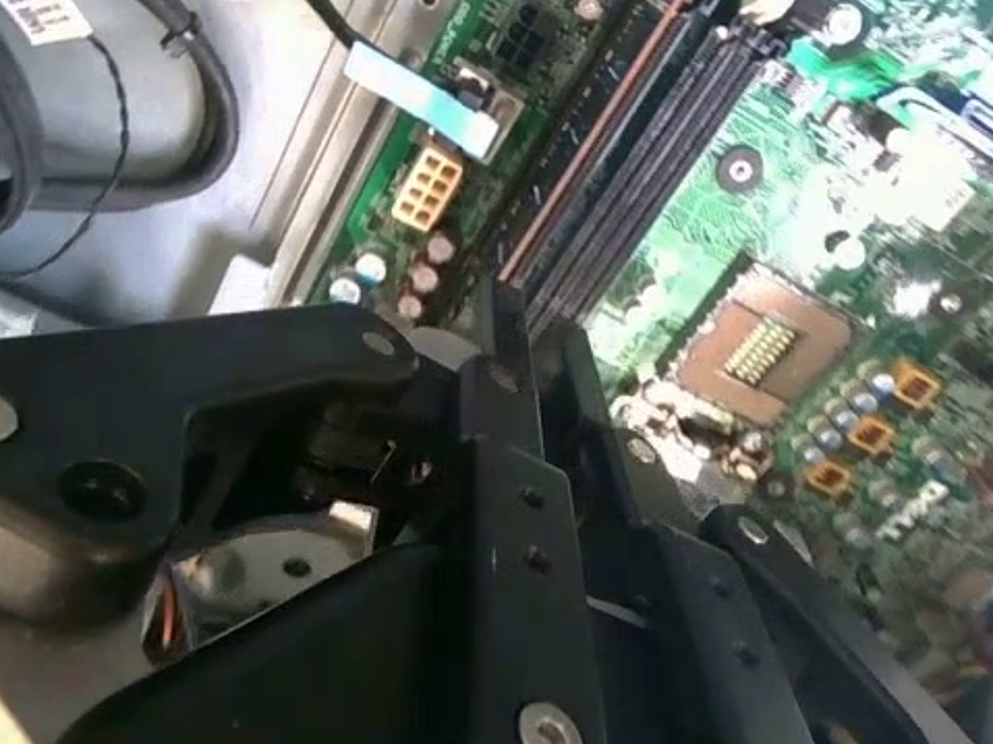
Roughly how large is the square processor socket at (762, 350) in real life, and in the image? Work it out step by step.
True size ≈ 4.0 cm
Opposite edges: (720, 408), (806, 293)
Size in pixels = √((806 - 720)² + (408 - 293)²) = 144 px
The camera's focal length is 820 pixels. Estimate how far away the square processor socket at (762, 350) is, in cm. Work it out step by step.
Distance from the camera = focal length × true size / size in pixels = 820 × 4.0 / 144 = 22.8 cm
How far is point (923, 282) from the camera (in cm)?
22.1
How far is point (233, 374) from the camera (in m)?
0.088
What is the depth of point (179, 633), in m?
0.219
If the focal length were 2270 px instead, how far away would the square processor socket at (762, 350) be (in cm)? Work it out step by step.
Distance from the camera = focal length × true size / size in pixels = 2270 × 4.0 / 144 = 63.1 cm
